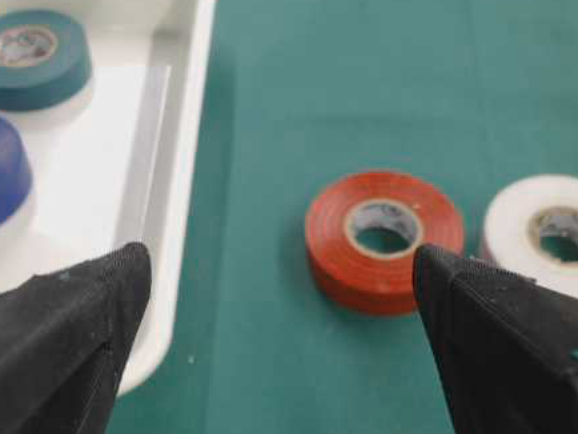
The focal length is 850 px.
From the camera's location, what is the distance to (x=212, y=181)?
0.45m

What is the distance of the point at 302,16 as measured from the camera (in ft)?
1.76

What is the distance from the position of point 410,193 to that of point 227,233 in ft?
0.31

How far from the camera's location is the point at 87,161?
457 mm

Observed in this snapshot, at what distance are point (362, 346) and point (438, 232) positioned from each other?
6.6 cm

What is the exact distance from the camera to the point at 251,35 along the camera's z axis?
0.53m

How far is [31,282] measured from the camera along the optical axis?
131 mm

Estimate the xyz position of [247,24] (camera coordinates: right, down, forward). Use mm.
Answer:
(-26, -120, 532)

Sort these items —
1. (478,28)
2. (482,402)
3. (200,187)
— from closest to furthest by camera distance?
(482,402)
(200,187)
(478,28)

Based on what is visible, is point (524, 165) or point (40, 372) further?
point (524, 165)

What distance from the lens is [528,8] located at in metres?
0.54

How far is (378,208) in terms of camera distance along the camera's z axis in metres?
0.42

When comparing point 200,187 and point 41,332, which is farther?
point 200,187

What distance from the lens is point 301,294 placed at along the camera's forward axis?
40.3cm

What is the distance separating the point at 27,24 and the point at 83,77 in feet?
0.16

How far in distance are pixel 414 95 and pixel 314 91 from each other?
0.06 m

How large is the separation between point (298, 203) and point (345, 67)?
11.0 centimetres

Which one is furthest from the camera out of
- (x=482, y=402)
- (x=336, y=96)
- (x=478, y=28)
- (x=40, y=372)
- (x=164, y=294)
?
(x=478, y=28)

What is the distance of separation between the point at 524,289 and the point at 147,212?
32.3 cm

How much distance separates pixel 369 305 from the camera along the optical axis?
1.279 feet

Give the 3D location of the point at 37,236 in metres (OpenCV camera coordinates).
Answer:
(-0.126, 0.010, 0.424)

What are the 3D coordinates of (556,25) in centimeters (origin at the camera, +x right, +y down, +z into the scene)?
(16.6, -11.9, 53.2)

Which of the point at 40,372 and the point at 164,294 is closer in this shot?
the point at 40,372
